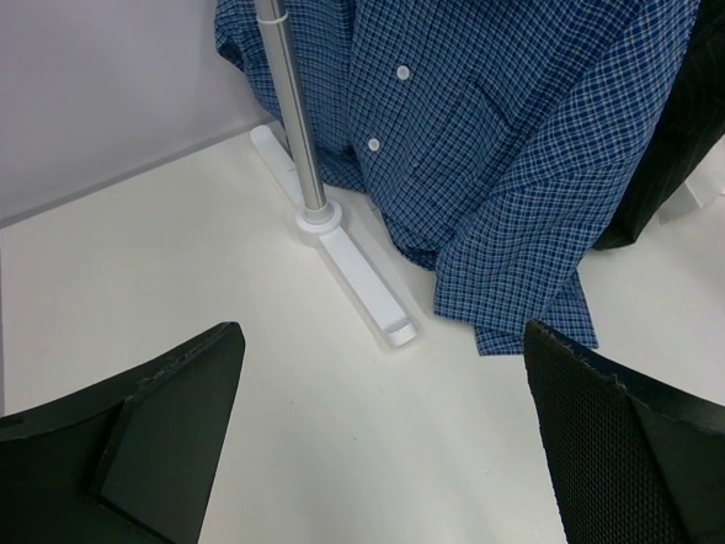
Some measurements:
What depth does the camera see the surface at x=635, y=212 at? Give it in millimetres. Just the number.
443

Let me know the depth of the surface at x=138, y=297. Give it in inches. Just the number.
21.7

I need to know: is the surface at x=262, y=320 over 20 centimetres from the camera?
yes

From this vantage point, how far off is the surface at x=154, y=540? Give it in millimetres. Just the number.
95

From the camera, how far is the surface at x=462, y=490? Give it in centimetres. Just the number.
39.7

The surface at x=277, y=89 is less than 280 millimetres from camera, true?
no

